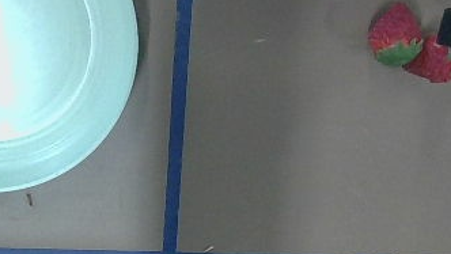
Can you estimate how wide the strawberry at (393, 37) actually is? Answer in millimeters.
Approx. 34 millimeters
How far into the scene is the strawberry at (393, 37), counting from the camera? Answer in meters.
Approx. 0.389 meters
